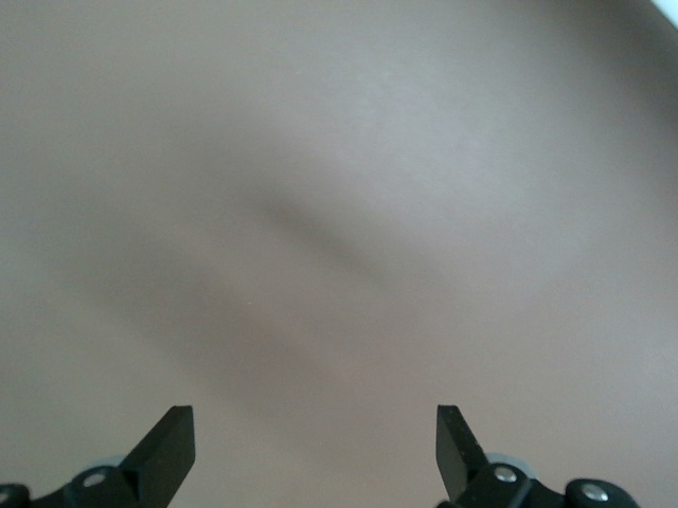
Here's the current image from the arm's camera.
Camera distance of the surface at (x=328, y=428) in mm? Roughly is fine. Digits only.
566
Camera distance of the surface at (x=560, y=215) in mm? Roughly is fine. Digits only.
469
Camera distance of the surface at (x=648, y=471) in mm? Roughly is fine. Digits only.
545
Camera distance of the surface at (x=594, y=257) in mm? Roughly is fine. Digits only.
478
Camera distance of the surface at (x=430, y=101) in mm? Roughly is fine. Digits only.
450
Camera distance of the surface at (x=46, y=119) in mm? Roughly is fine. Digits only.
488
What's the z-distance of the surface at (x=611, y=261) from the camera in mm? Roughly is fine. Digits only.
478
